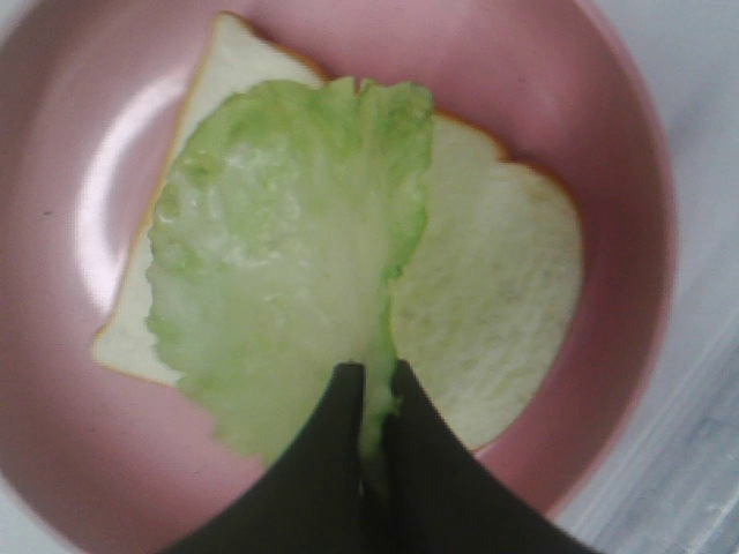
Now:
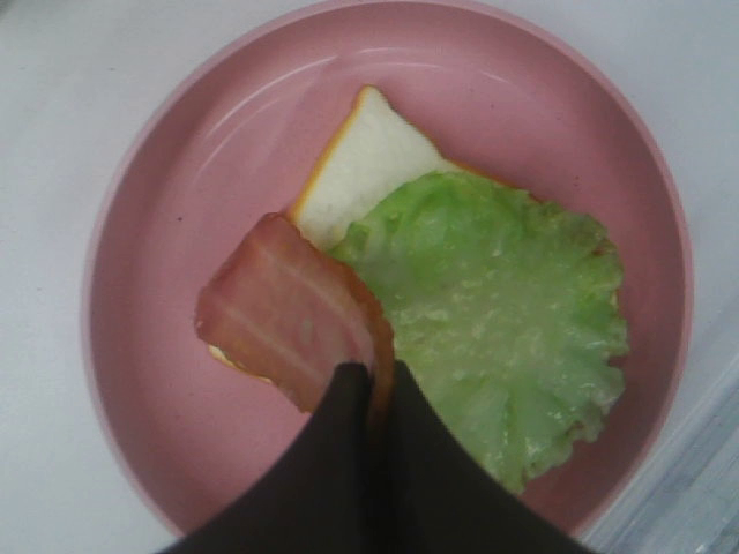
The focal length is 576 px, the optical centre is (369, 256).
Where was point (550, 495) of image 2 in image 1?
[528, 468]
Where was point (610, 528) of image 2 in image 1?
[618, 490]
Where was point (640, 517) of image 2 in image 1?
[654, 475]
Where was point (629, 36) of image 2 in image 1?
out of view
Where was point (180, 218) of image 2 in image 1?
[49, 210]
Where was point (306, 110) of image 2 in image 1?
[165, 57]
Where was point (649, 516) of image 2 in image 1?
[666, 473]
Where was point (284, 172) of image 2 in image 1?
[157, 137]
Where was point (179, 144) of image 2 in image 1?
[19, 126]
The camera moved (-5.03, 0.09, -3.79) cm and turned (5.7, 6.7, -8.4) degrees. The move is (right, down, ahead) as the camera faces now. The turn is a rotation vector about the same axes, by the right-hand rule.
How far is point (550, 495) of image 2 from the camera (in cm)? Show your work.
Match in image 1: (528, 468)
Lens distortion: small
Without the rotation = (528, 468) rotated by (-5.7, -6.7, 8.4) degrees = (426, 547)
Shift in x = 426 - 550 = -124 px
Pixels from centre = 426 - 369 = 57 px
Depth = (focal length × move right - pixels from centre × move ahead) / shift = (576 × (-5.03) - 57 × (-3.79)) / (-124) = (-2897.28 - (-216.03)) / (-124) = -2681.25 / (-124) = 21.6 cm
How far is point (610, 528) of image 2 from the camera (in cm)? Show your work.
Match in image 1: (618, 490)
Lens distortion: small
Without the rotation = (618, 490) rotated by (-5.7, -6.7, 8.4) degrees = (511, 579)
Shift in x = 511 - 610 = -99 px
Pixels from centre = 511 - 369 = 142 px
Depth = (focal length × move right - pixels from centre × move ahead) / shift = (576 × (-5.03) - 142 × (-3.79)) / (-99) = (-2897.28 - (-538.18)) / (-99) = -2359.1 / (-99) = 23.8 cm
